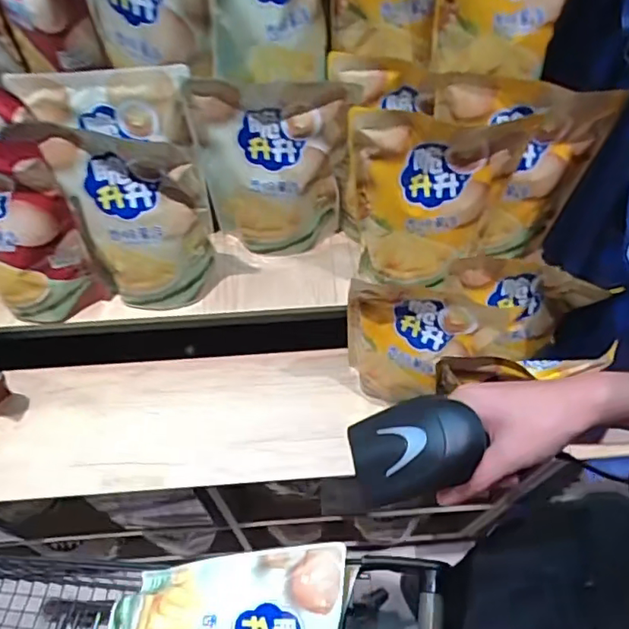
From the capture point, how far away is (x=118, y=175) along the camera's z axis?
630mm

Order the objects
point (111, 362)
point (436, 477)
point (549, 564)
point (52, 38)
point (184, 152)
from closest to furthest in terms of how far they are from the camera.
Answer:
point (436, 477) < point (549, 564) < point (184, 152) < point (52, 38) < point (111, 362)

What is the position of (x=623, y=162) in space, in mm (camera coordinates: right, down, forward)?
(384, -188, 687)

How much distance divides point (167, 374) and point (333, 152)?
42.2 cm

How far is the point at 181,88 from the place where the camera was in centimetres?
62.4

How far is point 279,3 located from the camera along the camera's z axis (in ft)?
2.08

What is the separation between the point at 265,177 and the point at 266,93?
10.8cm

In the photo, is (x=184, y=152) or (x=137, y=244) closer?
(x=184, y=152)

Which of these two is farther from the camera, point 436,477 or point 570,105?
point 570,105

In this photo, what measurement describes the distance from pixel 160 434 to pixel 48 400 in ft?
0.62

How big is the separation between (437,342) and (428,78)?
317 mm

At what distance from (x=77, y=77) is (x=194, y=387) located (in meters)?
0.45

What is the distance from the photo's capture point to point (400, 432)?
1.347 feet

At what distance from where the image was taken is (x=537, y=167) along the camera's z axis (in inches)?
26.80

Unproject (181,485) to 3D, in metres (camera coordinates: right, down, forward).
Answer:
(-0.186, 0.238, 0.771)

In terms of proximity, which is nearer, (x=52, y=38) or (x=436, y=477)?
(x=436, y=477)

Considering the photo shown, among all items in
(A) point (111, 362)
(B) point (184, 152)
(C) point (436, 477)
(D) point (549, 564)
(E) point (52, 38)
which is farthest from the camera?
(A) point (111, 362)

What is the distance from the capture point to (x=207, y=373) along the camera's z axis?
0.86m

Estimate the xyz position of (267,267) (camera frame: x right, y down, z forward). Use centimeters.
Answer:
(-6.8, -6.9, 80.2)

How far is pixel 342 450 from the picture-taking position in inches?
31.12

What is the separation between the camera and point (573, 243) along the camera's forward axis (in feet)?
2.56

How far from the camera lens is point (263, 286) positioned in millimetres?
773

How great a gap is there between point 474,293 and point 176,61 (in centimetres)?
45.0
